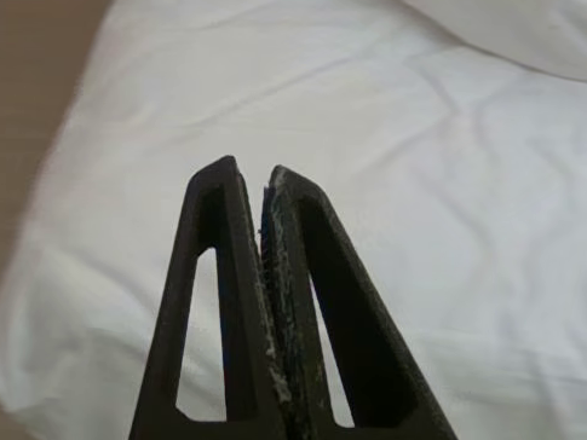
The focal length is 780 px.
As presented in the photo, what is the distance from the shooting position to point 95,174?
50.1cm

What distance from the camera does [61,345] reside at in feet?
1.488

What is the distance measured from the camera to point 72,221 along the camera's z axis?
476 mm

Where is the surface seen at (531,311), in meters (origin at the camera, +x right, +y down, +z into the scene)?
(0.128, 0.050, 0.447)

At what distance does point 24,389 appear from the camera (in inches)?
18.39

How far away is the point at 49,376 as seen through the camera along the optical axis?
0.462 m

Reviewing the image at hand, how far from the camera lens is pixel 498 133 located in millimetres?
535

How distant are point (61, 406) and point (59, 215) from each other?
119 mm

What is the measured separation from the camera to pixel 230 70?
57.5cm

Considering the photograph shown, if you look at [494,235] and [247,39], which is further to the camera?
[247,39]

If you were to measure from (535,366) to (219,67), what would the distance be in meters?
0.302

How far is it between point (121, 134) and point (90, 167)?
0.117 feet

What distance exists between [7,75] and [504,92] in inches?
48.27

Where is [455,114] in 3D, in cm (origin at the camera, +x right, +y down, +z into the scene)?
(10.7, -7.1, 54.8)

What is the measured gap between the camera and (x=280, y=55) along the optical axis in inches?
23.31

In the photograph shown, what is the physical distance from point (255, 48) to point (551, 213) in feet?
0.811

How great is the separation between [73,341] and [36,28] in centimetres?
138.3

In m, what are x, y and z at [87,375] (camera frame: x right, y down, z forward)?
(-0.124, 0.093, 0.458)

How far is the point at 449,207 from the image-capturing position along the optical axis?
0.480 metres

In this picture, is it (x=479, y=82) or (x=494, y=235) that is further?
(x=479, y=82)
